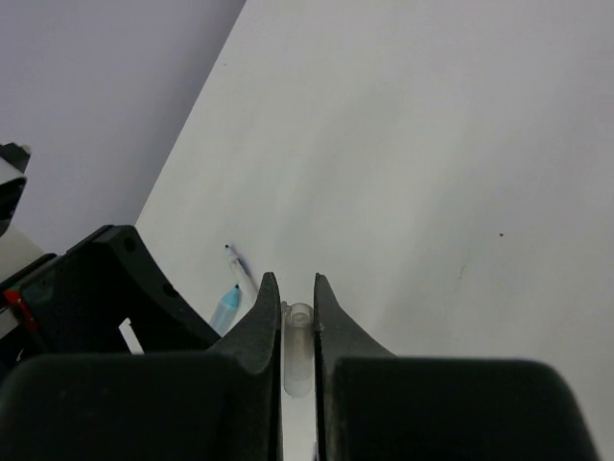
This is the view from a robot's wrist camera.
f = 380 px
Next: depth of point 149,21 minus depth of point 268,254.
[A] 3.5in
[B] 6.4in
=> [B] 6.4in
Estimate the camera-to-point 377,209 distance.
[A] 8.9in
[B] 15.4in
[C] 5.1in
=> [B] 15.4in
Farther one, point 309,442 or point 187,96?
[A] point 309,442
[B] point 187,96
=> [B] point 187,96
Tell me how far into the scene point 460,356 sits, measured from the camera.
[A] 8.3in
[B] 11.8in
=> [B] 11.8in
